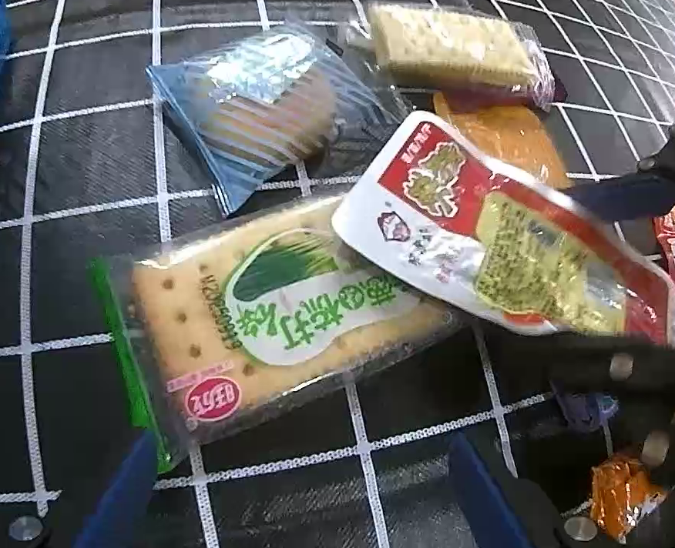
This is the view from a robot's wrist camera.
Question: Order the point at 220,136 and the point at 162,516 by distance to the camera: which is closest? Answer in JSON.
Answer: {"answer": "point at 162,516"}

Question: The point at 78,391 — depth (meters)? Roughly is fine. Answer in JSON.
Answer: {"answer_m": 0.12}

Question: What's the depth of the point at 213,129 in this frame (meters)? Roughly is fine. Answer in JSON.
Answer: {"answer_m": 0.15}

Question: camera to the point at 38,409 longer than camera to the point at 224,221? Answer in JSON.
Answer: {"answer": false}

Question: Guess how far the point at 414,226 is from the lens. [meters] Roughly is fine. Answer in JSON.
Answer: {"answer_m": 0.14}

